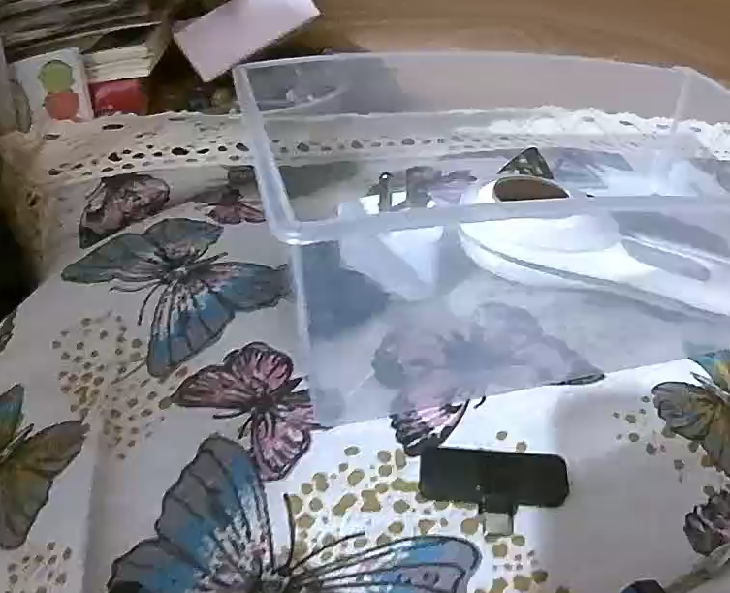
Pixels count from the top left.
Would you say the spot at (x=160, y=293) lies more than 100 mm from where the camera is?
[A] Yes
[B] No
[A] Yes
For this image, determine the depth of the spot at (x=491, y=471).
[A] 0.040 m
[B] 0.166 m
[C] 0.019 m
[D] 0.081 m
[B] 0.166 m
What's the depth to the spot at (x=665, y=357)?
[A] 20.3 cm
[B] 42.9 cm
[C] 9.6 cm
[A] 20.3 cm
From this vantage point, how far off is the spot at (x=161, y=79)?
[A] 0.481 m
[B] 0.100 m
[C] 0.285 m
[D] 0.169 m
[C] 0.285 m
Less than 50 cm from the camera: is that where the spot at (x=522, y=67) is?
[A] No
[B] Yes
[B] Yes
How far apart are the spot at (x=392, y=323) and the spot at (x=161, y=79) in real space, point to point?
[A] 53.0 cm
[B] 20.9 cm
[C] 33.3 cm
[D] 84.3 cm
[B] 20.9 cm
